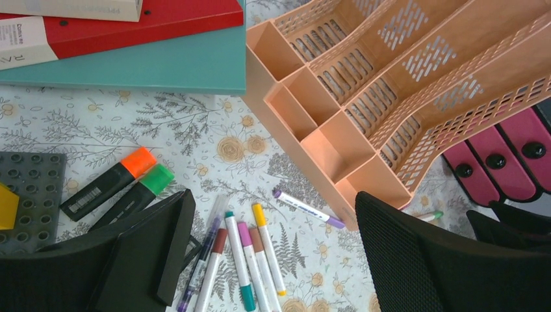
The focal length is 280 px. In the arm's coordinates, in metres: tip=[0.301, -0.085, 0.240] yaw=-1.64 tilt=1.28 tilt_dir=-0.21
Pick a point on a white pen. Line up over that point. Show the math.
White pen: pixel (253, 231)
Going straight down, the gripper lands at: (196, 236)
Offset right in the picture ≈ 0.072 m
Offset up in the picture ≈ 0.010 m
Picture right, in the arm's axes = (cos(yaw), sin(yaw)) = (cos(-1.64), sin(-1.64)) = (-0.069, -0.998)
Picture up, in the arm's axes = (-sin(yaw), cos(yaw)) = (0.998, -0.069)
Move = offset right * picture right + offset up * picture up = 0.072 * (-0.069, -0.998) + 0.010 * (0.998, -0.069) = (0.005, -0.073) m
New position = tip + move = (0.301, -0.085) + (0.005, -0.073) = (0.306, -0.158) m
Length of the move = sqrt(0.005^2 + (-0.073)^2) = 0.073 m
Lined up already (within 0.02 m)? 0.073 >= 0.02, so no
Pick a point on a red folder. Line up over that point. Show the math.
Red folder: pixel (173, 19)
Going straight down, the gripper lands at: (196, 236)
Offset right in the picture ≈ -0.068 m
Offset up in the picture ≈ 0.233 m
Picture right, in the arm's axes = (cos(yaw), sin(yaw)) = (cos(-1.64), sin(-1.64)) = (-0.069, -0.998)
Picture up, in the arm's axes = (-sin(yaw), cos(yaw)) = (0.998, -0.069)
Move = offset right * picture right + offset up * picture up = -0.068 * (-0.069, -0.998) + 0.233 * (0.998, -0.069) = (0.237, 0.052) m
New position = tip + move = (0.301, -0.085) + (0.237, 0.052) = (0.538, -0.033) m
Length of the move = sqrt(0.237^2 + 0.052^2) = 0.243 m
Lined up already (within 0.02 m)? 0.243 >= 0.02, so no
